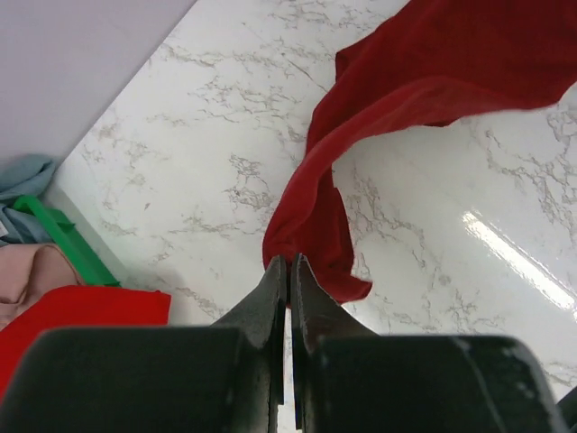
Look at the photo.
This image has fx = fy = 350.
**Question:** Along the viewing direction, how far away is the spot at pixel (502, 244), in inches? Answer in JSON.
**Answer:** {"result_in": 15.9}

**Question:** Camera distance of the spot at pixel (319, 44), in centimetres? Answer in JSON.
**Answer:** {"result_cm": 48.2}

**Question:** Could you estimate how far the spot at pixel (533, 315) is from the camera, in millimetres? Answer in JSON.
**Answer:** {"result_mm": 389}

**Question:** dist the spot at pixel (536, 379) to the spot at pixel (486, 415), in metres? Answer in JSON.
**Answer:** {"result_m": 0.006}

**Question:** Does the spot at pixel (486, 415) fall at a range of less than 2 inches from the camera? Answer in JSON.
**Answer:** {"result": true}

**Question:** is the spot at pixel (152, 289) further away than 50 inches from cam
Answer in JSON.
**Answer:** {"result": false}

